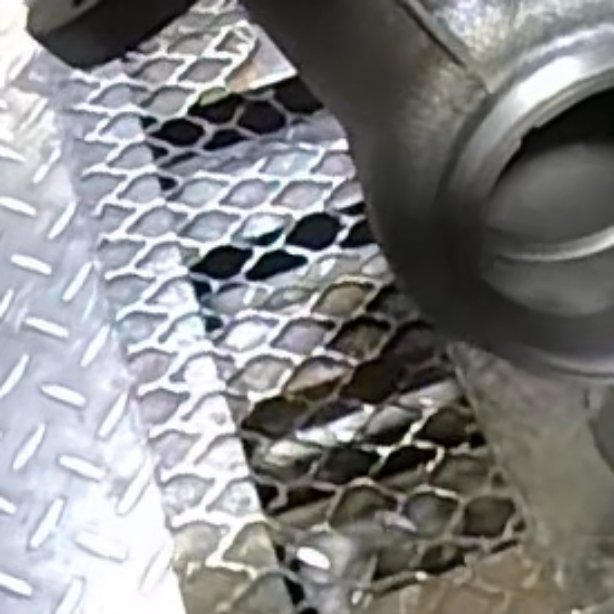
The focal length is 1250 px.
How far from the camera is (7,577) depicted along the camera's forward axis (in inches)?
23.47

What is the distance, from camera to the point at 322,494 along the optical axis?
1.640ft

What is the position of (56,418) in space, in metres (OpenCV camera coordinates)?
(-0.121, 0.053, 0.632)

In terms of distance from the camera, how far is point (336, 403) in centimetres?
52.2

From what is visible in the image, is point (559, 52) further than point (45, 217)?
No

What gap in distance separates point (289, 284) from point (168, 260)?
0.177 ft

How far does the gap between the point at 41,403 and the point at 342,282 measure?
0.179 m

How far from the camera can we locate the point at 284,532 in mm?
493

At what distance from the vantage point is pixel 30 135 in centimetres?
72.8

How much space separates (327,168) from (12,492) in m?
0.215

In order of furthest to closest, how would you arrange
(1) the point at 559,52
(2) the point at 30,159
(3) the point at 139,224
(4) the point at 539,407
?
1. (2) the point at 30,159
2. (3) the point at 139,224
3. (4) the point at 539,407
4. (1) the point at 559,52

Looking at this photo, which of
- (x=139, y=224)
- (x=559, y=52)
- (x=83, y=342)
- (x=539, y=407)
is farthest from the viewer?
(x=83, y=342)

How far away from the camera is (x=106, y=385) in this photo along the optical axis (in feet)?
2.085

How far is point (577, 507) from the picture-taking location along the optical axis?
1.558 feet

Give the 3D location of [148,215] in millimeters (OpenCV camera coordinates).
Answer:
(-71, -42, 570)

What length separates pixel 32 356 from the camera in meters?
0.651

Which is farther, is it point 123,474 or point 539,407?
point 123,474

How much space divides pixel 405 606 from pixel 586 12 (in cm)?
24.3

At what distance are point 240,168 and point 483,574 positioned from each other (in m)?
0.219

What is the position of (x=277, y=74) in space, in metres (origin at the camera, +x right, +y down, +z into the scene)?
(-0.015, -0.115, 0.616)

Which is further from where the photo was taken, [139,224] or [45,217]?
[45,217]

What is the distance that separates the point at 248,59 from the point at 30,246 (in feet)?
0.553

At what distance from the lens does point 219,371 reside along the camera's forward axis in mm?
530
